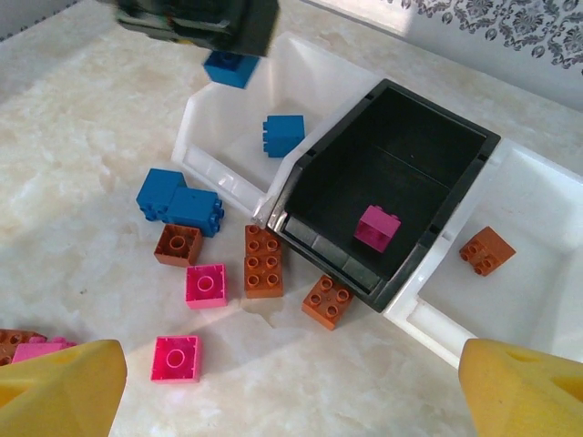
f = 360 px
Estimate how far from the lens the pink lego seen at <377, 227> is.
(a) 31cm
(b) 15cm
Answer: a
Relative to the hand, does the pink lego seen at <377, 227> fall on the left or right?
(a) right
(b) left
Answer: a
what move, relative to the hand itself, reaches the white container seen at <302, 79>
(a) 1cm to the right, 4cm down, 36cm forward
(b) 1cm to the right, 4cm up, 36cm forward
Answer: b
lateral offset of the black container seen at <404, 155> from the gripper fingers?
(a) 12cm to the right
(b) 12cm to the left
Answer: a
does the tool need to go right to center on the blue lego seen at <228, 68>
(a) Yes
(b) No
Answer: b
